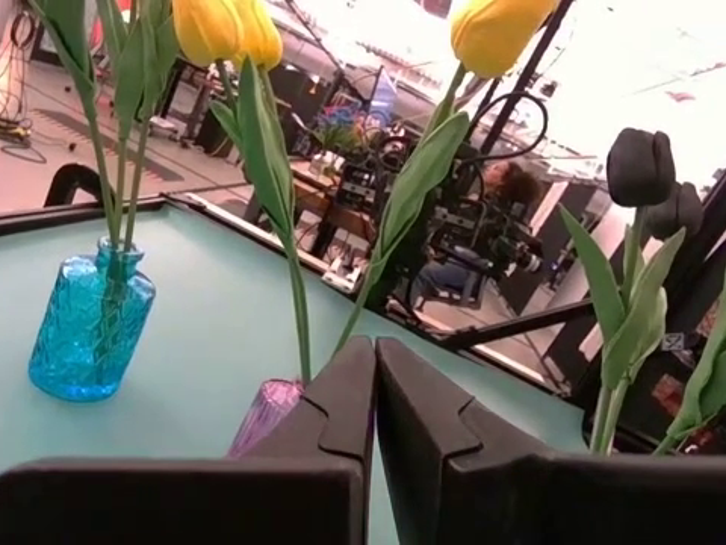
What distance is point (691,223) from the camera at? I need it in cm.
35.6 centimetres
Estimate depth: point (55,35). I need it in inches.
8.9 inches
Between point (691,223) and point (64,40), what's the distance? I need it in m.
0.404 metres
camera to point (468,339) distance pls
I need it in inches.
31.0 inches
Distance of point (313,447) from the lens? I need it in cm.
5.9 centimetres
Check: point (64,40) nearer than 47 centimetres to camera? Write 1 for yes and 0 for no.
1
